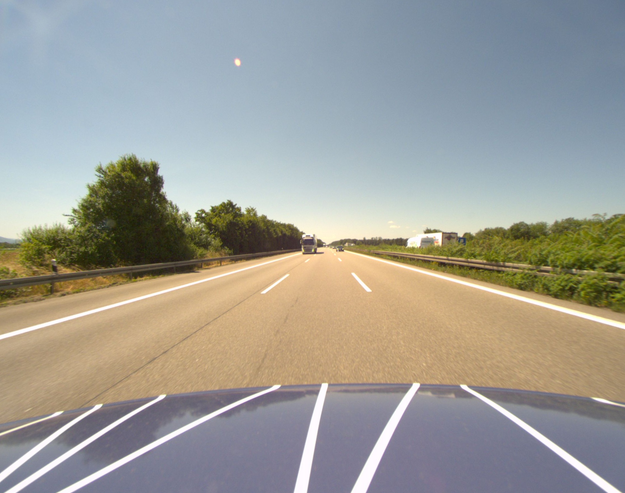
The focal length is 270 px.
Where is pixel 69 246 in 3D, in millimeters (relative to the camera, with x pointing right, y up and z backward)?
(-12927, -35, -15143)

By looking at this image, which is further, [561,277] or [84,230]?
[84,230]

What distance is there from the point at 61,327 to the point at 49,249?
1027 centimetres

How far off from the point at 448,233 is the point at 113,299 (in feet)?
143

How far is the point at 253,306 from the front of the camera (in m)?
7.63

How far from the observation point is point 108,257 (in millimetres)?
16540

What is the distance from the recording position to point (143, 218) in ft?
63.7

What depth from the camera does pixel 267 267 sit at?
2161cm

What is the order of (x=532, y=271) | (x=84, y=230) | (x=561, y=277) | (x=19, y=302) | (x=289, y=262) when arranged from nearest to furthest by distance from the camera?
(x=561, y=277)
(x=532, y=271)
(x=19, y=302)
(x=84, y=230)
(x=289, y=262)

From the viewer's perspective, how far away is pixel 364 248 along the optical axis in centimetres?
4930

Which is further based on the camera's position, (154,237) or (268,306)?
(154,237)

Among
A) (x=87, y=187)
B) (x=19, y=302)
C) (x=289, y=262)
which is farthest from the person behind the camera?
(x=289, y=262)

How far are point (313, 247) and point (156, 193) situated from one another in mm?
34917

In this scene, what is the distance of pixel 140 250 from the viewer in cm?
1970

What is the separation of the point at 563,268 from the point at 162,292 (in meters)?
13.3

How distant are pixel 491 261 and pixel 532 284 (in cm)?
236

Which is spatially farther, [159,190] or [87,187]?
[159,190]

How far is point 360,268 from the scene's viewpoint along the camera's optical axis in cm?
1824

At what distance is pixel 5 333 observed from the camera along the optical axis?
6.07m

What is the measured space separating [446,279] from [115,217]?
19474 mm

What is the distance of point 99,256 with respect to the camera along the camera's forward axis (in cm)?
1602

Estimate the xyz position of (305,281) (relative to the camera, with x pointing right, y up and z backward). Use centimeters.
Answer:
(-27, -165, -1248)

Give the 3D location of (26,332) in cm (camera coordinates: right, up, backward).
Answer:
(-602, -184, -602)
